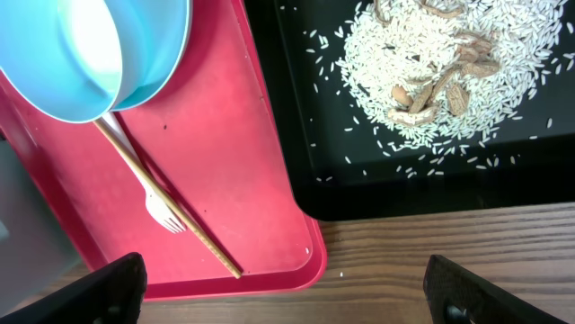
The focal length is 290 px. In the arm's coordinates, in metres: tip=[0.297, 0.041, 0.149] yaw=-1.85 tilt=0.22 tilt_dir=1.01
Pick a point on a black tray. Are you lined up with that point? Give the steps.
Black tray: at (314, 115)
Going straight down, the gripper lands at: (325, 136)
Offset right in the image ≈ -0.010 m
Offset up in the image ≈ 0.017 m
Image right, in the arm's axes = (cos(yaw), sin(yaw)) = (cos(-1.85), sin(-1.85)) = (-0.276, -0.961)
Image up, in the arm's axes = (-sin(yaw), cos(yaw)) = (0.961, -0.276)
Move = offset right × image right + offset up × image up = -0.010 × (-0.276, -0.961) + 0.017 × (0.961, -0.276) = (0.019, 0.005) m
New position = tip + move = (0.297, 0.041) + (0.019, 0.005) = (0.316, 0.046) m
Length of the move = √(0.019² + 0.005²) = 0.01965 m
Lined up (within 0.02 m)? 0.01965 < 0.02, so yes
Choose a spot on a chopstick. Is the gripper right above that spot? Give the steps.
Chopstick: at (153, 183)
Going straight down, the gripper lands at: (325, 136)
Offset right in the image ≈ -0.166 m
Offset up in the image ≈ -0.058 m
Image right, in the arm's axes = (cos(yaw), sin(yaw)) = (cos(-1.85), sin(-1.85)) = (-0.276, -0.961)
Image up, in the arm's axes = (-sin(yaw), cos(yaw)) = (0.961, -0.276)
Move = offset right × image right + offset up × image up = -0.166 × (-0.276, -0.961) + (-0.058) × (0.961, -0.276) = (-0.010, 0.176) m
New position = tip + move = (0.297, 0.041) + (-0.010, 0.176) = (0.287, 0.217) m
Length of the move = √((-0.010)² + 0.176²) = 0.176 m
Lined up (within 0.02 m)? 0.176 ≥ 0.02, so no
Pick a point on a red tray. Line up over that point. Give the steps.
Red tray: at (200, 131)
Going straight down, the gripper lands at: (325, 136)
Offset right in the image ≈ -0.112 m
Offset up in the image ≈ -0.004 m
Image right, in the arm's axes = (cos(yaw), sin(yaw)) = (cos(-1.85), sin(-1.85)) = (-0.276, -0.961)
Image up, in the arm's axes = (-sin(yaw), cos(yaw)) = (0.961, -0.276)
Move = offset right × image right + offset up × image up = -0.112 × (-0.276, -0.961) + (-0.004) × (0.961, -0.276) = (0.027, 0.109) m
New position = tip + move = (0.297, 0.041) + (0.027, 0.109) = (0.324, 0.150) m
Length of the move = √(0.027² + 0.109²) = 0.112 m
Lined up before moving (within 0.02 m)? 0.112 ≥ 0.02, so no
